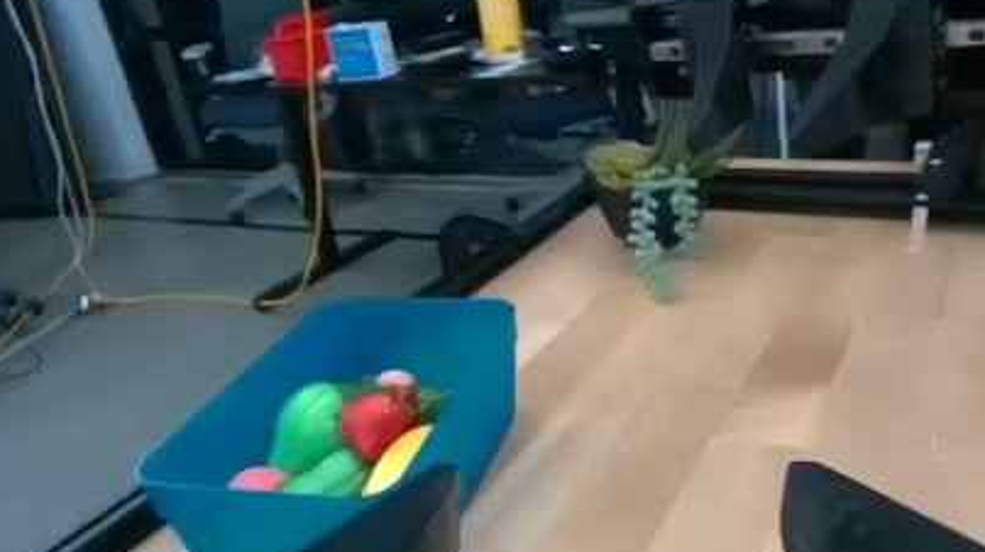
camera range to the red strawberry at <377, 421>:
39.0 cm
hand lateral shift for the red strawberry at <377, 421>:
Left 9.4 cm
